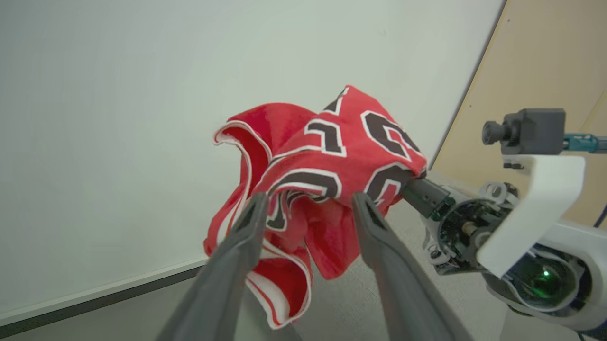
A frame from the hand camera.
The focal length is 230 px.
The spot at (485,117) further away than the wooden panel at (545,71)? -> Yes.
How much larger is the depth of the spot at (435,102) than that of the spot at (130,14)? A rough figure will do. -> 35 inches.
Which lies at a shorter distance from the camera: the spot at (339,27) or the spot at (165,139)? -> The spot at (165,139).
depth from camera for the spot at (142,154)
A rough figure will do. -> 20 inches.
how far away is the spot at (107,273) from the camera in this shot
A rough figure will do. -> 22 inches.
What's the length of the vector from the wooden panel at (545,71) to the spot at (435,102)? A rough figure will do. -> 20 inches.
